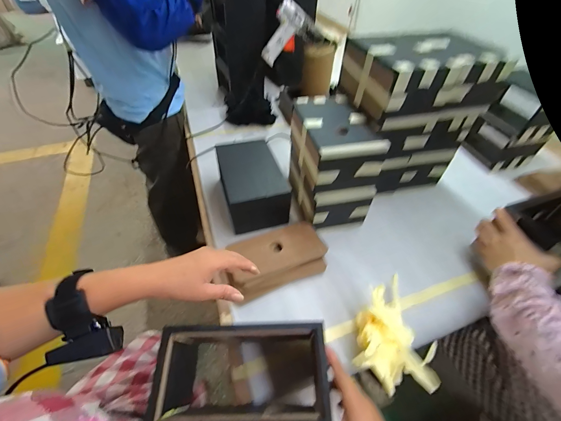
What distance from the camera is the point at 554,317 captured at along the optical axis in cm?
35.4

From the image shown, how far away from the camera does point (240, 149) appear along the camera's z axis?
0.65 meters

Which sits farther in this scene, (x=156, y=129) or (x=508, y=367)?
(x=156, y=129)

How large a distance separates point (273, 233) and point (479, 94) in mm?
522

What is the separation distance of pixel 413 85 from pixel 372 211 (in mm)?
430

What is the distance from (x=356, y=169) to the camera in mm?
507

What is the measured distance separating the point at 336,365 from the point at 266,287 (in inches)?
8.28

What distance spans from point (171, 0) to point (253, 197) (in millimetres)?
523

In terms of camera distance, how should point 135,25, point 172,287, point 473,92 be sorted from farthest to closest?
point 135,25 → point 473,92 → point 172,287

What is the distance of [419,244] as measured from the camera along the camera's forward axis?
2.531 feet

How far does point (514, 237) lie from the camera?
482 millimetres

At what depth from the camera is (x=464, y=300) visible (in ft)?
1.66

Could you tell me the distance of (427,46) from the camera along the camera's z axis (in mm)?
530

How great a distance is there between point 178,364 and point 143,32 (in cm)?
71.7

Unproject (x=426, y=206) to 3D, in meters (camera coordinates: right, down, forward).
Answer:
(0.429, -0.012, 0.766)

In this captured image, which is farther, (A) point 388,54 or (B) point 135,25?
(B) point 135,25

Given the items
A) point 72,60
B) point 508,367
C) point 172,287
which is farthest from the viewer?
point 72,60

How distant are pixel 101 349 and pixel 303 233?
38.2 centimetres

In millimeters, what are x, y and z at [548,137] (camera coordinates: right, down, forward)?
(740, -203, 721)

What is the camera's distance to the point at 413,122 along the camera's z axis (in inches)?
21.24

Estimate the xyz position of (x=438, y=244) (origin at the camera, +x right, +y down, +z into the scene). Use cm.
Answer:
(44.8, 9.7, 74.2)

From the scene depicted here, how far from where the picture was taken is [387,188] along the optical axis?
694 mm

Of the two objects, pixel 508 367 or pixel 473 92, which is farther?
pixel 473 92
